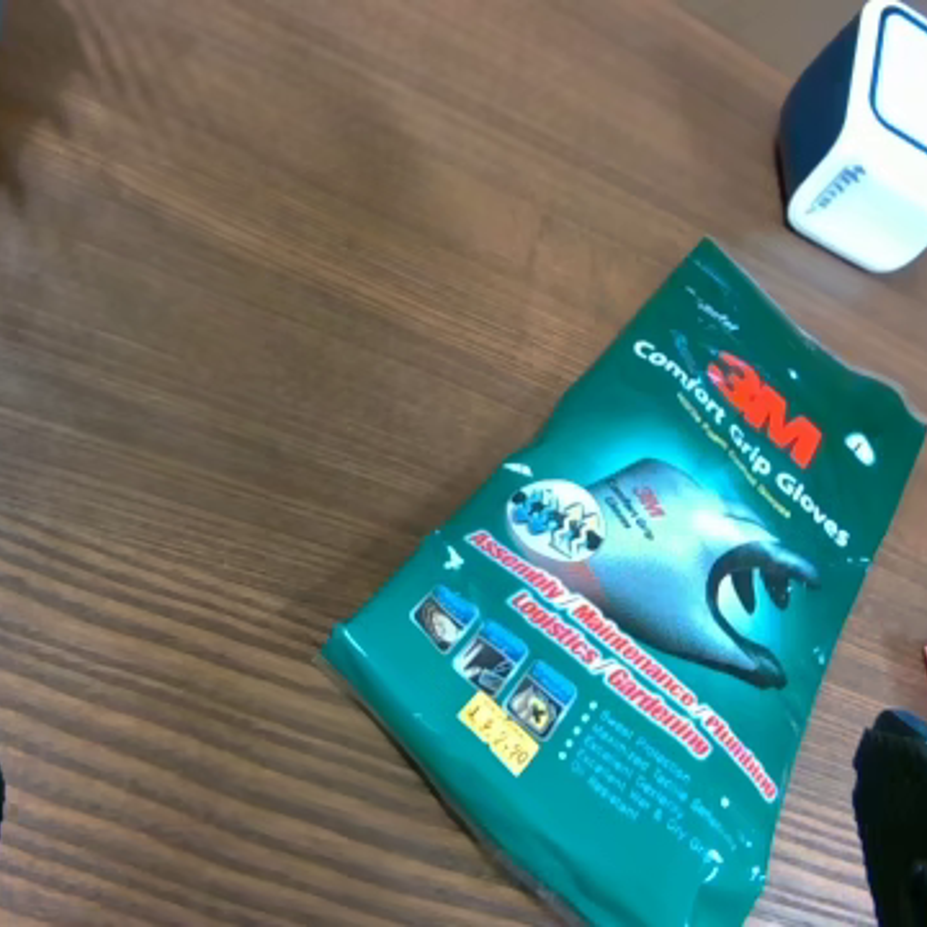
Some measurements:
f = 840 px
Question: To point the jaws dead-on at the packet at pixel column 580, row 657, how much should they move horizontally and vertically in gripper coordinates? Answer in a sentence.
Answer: Shift 0.042 m right and 0.079 m down.

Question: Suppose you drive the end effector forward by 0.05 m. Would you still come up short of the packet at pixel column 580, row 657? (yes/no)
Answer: yes

